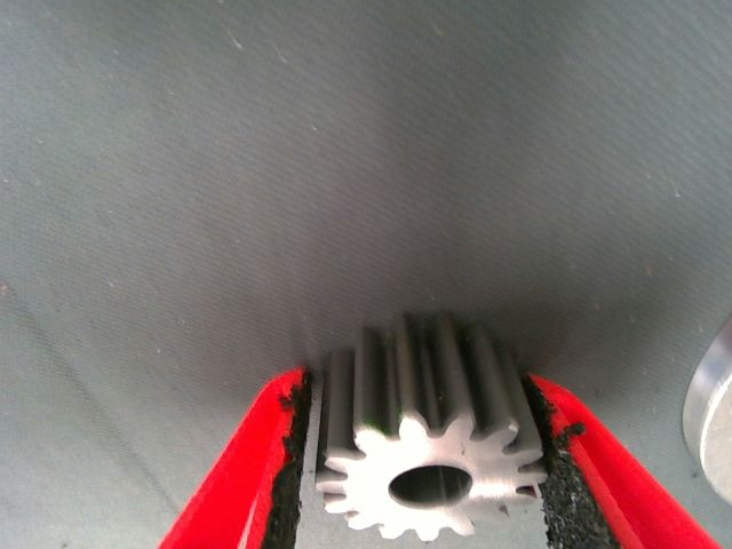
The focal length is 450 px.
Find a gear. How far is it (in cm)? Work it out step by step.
Location: (430, 448)
Edge pixels: (320, 431), (534, 424)
Apparent size = √((534 - 320)² + (431 - 424)²) = 214 px
True size ≈ 3.6 cm
Depth = focal length × true size / apparent size = 450 × 3.6 / 214 = 7.6 cm
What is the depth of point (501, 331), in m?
0.09
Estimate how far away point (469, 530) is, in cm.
8.4
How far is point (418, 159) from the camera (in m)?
0.07
